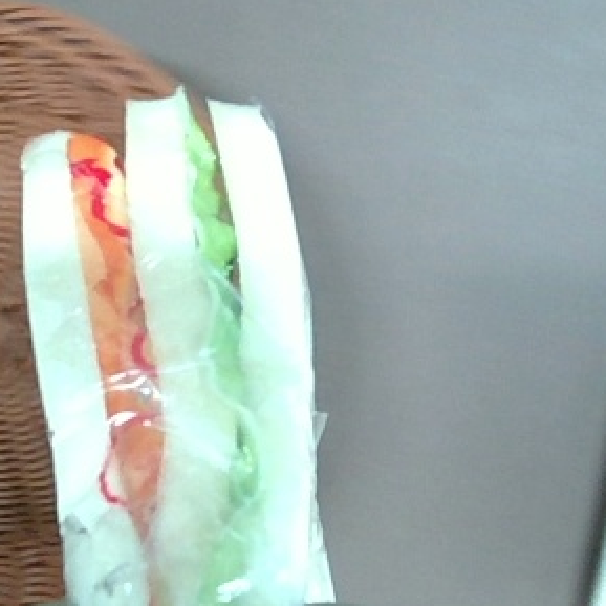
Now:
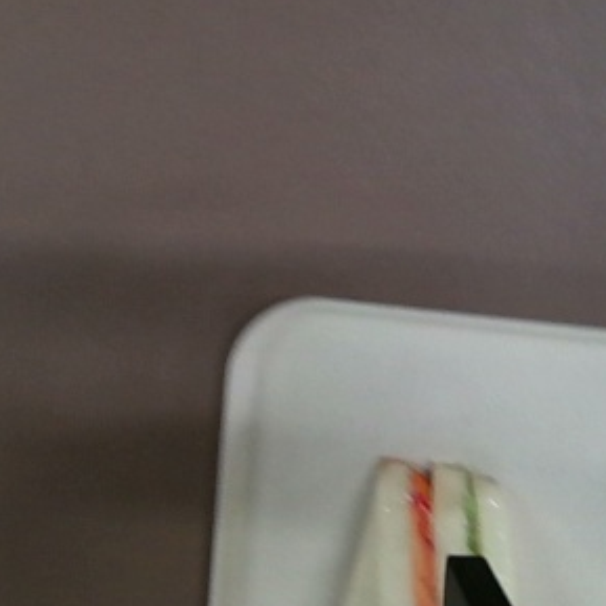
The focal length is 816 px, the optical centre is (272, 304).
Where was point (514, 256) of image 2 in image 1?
out of view
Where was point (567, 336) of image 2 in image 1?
out of view
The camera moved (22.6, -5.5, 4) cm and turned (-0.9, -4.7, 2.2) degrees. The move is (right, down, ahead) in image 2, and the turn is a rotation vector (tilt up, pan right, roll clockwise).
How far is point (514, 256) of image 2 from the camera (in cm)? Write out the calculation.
In image 1: out of view, so can't triangulate
Estimated depth ≈ 30.2 cm
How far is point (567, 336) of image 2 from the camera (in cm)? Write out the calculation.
In image 1: out of view, so can't triangulate
Estimated depth ≈ 30.1 cm
